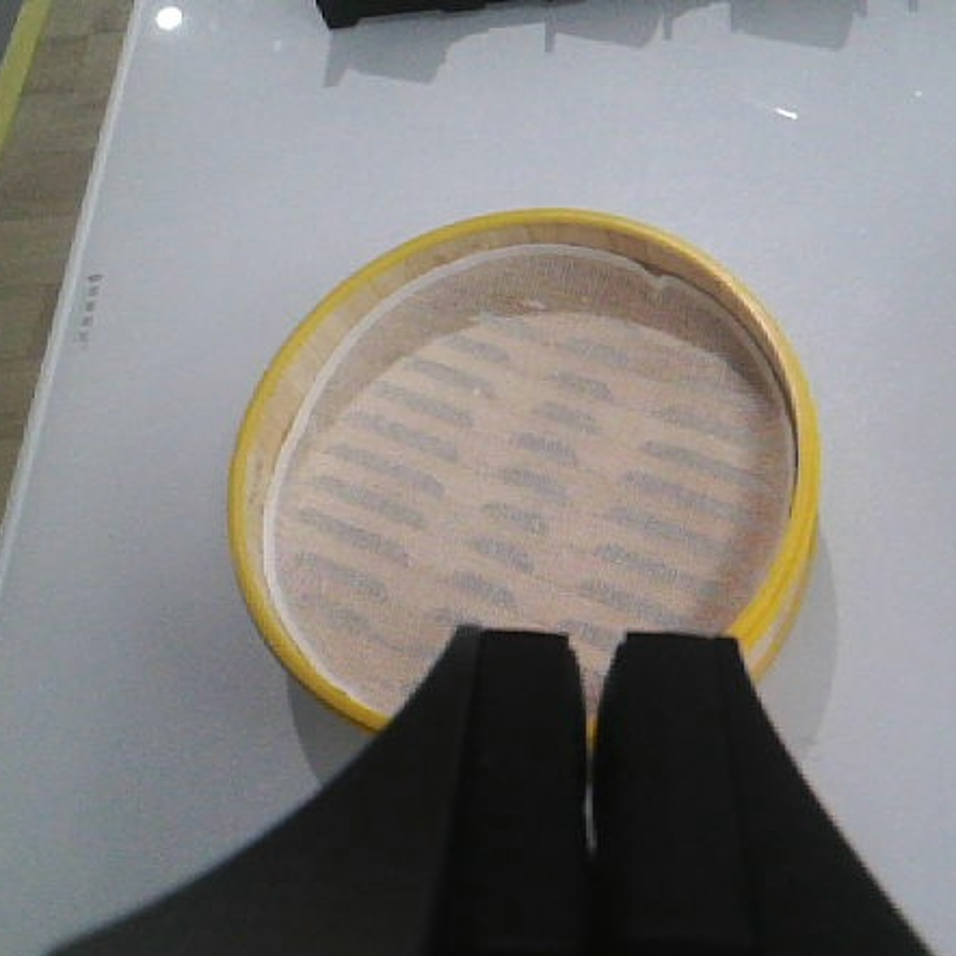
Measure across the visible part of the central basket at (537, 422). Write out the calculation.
Real size ≈ 22.6 cm
Edge pixels: (231, 486), (817, 438)
Size in pixels = √((817 − 231)² + (486 − 438)²) = 588 px
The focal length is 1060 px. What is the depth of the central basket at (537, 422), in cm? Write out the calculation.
Depth = focal length × real size ÷ size in pixels = 1060 × 22.6 ÷ 588 = 40.7 cm
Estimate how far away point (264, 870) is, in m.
0.07
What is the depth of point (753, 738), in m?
0.10
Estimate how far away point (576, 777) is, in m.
0.09
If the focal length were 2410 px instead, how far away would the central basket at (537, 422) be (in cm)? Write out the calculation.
Depth = focal length × real size ÷ size in pixels = 2410 × 22.6 ÷ 588 = 92.6 cm
